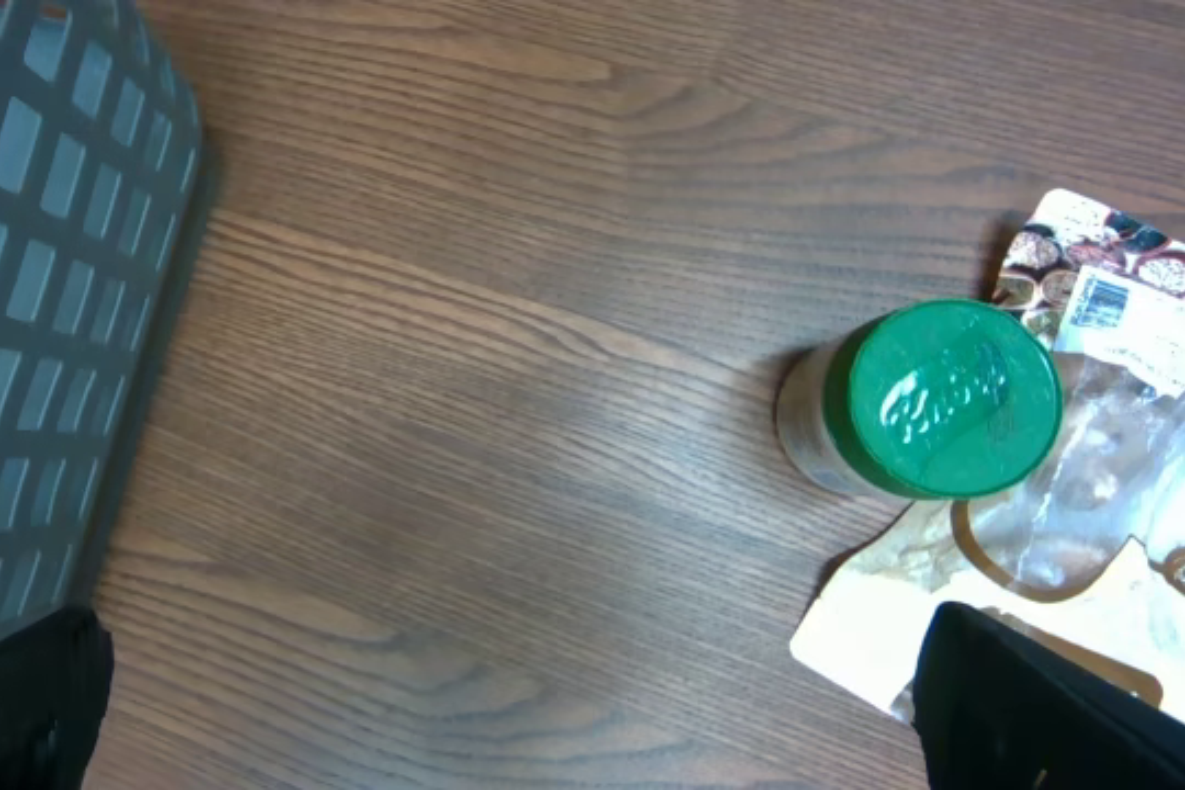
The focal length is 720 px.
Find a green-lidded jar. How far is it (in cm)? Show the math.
Position in the image: (918, 409)
Edges: (919, 306), (919, 497)
Apparent size = 497 - 306 = 191 px
Real size ≈ 6.2 cm
Depth = focal length * real size / apparent size = 720 * 6.2 / 191 = 23.4 cm
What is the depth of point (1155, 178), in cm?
30.9
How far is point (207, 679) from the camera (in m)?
0.328
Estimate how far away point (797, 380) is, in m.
0.281
